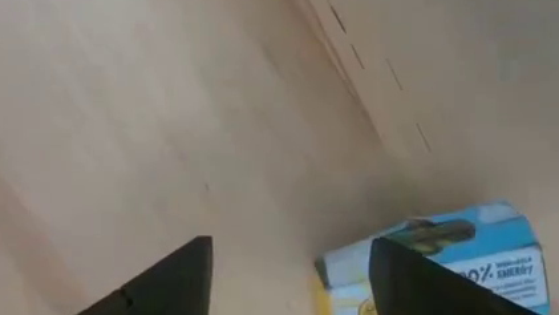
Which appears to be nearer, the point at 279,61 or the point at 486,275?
the point at 486,275

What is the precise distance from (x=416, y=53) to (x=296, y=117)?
0.050 metres

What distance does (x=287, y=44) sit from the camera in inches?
6.23

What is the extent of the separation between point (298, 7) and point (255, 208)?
2.92 inches

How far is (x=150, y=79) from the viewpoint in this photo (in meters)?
0.155

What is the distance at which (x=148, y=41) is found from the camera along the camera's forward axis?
154 millimetres

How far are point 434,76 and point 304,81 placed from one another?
4.8cm

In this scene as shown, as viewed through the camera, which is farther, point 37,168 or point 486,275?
point 37,168

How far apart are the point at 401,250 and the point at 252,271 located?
0.078 meters

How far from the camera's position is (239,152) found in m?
0.158

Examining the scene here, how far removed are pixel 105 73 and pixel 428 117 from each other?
0.119m

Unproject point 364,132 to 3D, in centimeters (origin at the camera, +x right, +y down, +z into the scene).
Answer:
(3.1, -0.9, 16.2)

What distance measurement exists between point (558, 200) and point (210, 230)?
0.134m

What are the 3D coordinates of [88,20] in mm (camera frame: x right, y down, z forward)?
(-68, -49, 152)

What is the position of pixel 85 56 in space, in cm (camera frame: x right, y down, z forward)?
(-6.9, -3.6, 15.2)

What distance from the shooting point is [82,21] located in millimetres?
152

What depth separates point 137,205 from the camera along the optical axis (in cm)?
15.6

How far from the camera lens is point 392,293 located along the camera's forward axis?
0.092 meters

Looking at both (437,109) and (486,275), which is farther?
(437,109)

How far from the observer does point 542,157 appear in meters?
0.168

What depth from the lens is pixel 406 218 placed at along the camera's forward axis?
0.164m
